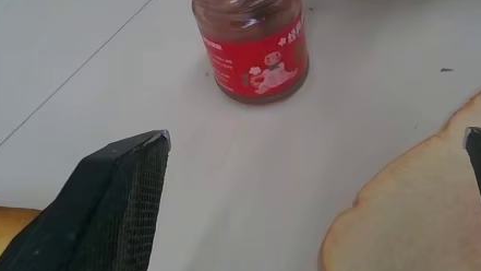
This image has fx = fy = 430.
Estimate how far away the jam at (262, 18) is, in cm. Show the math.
Physical span ≈ 5.2 cm
Edges: (200, 31), (301, 11)
Apparent span = √((301 - 200)² + (31 - 11)²) = 103 px
Distance = focal length × physical span / apparent span = 430 × 5.2 / 103 = 21.7 cm
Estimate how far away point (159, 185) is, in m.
0.096
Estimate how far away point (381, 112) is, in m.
0.239
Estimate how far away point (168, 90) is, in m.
0.271
